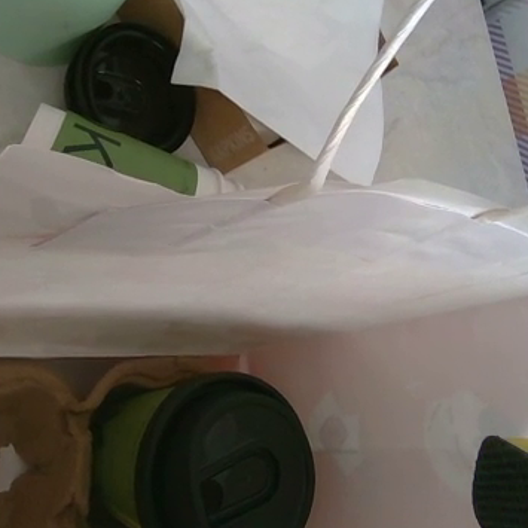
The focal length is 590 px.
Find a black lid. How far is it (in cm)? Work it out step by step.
Location: (226, 464)
Edges: (136, 480), (314, 480)
Apparent size = 314 - 136 = 178 px
True size ≈ 8.1 cm
Distance from the camera = focal length · true size / apparent size = 590 · 8.1 / 178 = 26.8 cm
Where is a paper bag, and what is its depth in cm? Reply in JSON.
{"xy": [418, 327], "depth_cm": 24.1}
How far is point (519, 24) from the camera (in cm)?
80.4
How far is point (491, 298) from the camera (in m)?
0.214
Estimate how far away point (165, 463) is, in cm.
24.7
